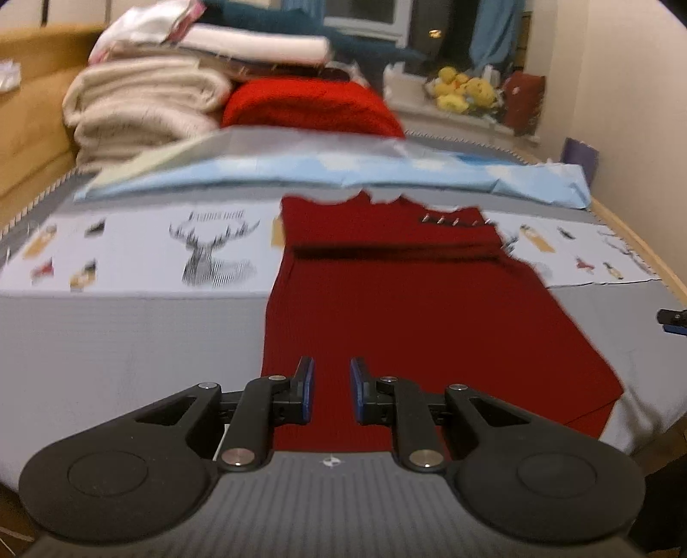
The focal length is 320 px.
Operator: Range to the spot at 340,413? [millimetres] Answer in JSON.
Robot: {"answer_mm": 315}
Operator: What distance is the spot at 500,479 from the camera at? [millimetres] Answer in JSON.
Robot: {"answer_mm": 49}
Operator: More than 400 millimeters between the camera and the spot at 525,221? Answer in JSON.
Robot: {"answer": true}
